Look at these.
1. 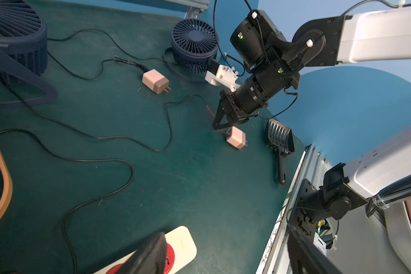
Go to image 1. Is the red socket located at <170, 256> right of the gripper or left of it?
Left.
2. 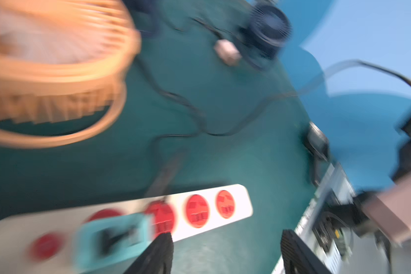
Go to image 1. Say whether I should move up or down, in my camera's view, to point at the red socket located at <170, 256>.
Down.
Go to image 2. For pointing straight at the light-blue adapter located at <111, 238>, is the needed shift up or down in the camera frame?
Down.
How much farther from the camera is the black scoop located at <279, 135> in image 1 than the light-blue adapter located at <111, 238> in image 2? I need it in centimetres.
36.8 cm.
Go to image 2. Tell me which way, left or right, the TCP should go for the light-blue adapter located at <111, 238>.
Left.
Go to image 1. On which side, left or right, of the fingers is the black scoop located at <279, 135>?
Right.
